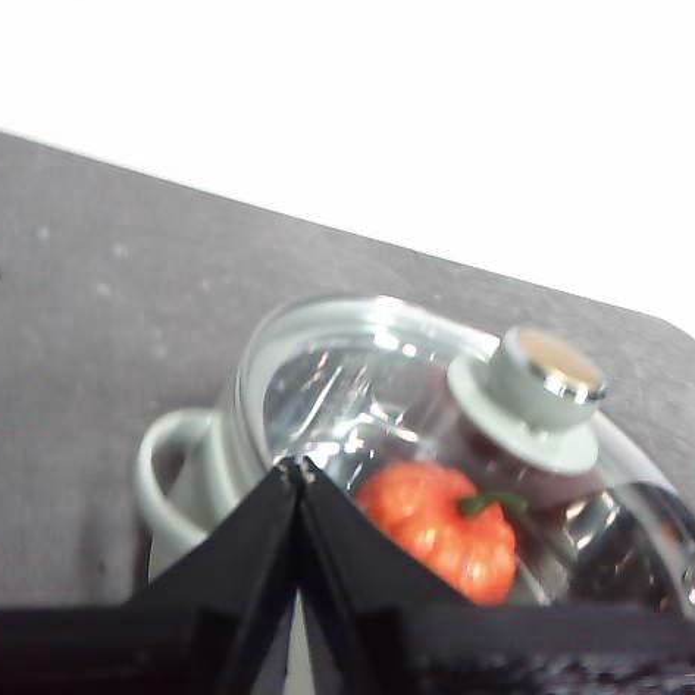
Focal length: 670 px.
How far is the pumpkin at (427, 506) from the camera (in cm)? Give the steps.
Real size ≈ 7.9 cm
Edges: (380, 469), (516, 576)
Size in the image = √((516 − 380)² + (576 − 469)²) = 173 px
Depth = focal length × real size / size in the image = 670 × 7.9 / 173 = 30.6 cm
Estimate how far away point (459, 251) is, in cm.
97.4
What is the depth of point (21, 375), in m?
0.434
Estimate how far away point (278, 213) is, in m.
0.846
